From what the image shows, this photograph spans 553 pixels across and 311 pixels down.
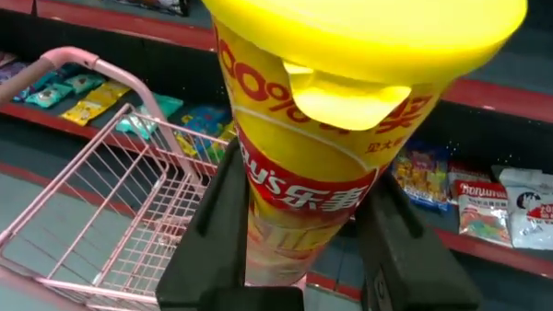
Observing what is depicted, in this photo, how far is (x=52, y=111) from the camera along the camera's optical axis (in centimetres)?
105.0

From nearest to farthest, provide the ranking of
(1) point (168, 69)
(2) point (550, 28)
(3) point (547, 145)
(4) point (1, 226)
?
1. (2) point (550, 28)
2. (3) point (547, 145)
3. (1) point (168, 69)
4. (4) point (1, 226)

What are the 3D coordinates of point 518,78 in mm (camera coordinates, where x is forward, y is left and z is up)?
(508, -409, 130)

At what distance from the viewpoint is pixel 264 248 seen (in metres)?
0.115

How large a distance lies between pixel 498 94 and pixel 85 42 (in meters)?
1.285

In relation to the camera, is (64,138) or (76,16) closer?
(76,16)

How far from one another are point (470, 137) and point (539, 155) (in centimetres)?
19.5

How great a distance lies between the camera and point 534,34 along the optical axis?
66.3 centimetres

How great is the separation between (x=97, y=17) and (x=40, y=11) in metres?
0.170

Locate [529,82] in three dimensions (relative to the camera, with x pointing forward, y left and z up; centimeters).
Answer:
(50.2, -42.2, 12.2)

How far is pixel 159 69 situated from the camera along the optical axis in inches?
42.61

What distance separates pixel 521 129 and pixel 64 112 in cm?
144.1

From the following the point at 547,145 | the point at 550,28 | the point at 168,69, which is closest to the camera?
the point at 550,28

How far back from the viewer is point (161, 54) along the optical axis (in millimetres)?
1034

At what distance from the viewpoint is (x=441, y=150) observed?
0.923 m

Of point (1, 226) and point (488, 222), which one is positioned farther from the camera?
point (1, 226)

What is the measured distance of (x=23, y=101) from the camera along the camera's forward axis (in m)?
1.071

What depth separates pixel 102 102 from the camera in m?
1.071

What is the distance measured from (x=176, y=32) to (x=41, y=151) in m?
1.328

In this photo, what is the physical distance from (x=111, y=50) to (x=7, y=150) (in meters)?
0.938

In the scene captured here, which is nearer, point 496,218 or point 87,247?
point 496,218

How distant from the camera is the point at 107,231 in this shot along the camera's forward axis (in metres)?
1.299

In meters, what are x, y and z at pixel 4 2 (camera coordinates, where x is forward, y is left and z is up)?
(0.755, 0.683, 0.385)
